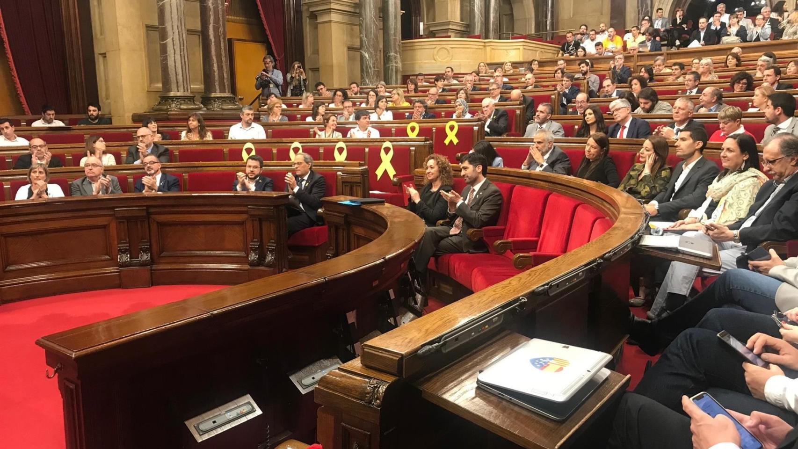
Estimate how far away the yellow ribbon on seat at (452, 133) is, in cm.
626.2
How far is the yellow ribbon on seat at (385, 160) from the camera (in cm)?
557.4
